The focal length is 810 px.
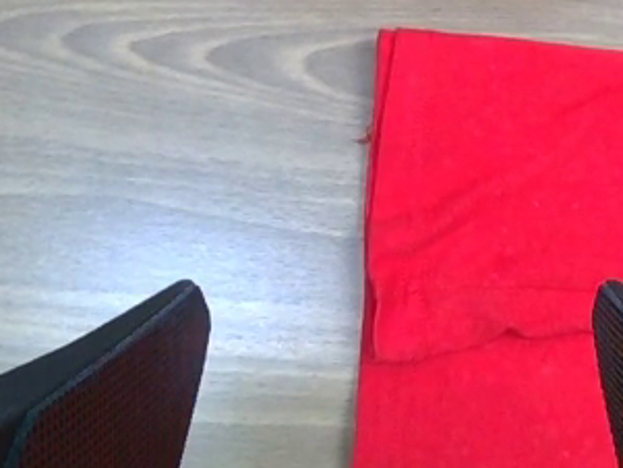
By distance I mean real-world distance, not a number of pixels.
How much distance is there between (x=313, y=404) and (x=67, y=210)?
10.9 centimetres

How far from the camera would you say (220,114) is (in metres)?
0.303

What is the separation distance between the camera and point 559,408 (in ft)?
0.940

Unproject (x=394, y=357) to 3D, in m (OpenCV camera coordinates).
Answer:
(0.029, 0.043, 0.282)

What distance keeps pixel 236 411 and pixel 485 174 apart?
122mm

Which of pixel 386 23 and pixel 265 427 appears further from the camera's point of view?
pixel 386 23

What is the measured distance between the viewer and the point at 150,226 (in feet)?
0.969

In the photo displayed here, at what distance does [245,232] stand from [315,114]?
51mm

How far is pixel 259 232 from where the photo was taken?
0.971 ft

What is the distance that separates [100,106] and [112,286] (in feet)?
0.213

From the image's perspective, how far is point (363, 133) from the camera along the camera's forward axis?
0.303 m

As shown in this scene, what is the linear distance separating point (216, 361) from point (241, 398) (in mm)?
15

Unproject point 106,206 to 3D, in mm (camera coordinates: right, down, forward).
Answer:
(-71, -10, 296)

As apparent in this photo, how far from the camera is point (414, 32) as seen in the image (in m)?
0.301

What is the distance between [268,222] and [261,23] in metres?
0.076

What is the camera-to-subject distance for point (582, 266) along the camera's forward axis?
292 mm

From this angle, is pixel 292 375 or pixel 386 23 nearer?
pixel 292 375

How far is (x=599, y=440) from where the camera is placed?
28.6cm

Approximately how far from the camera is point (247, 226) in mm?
296

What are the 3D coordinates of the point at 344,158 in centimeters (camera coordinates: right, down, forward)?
(1.3, -2.8, 30.1)
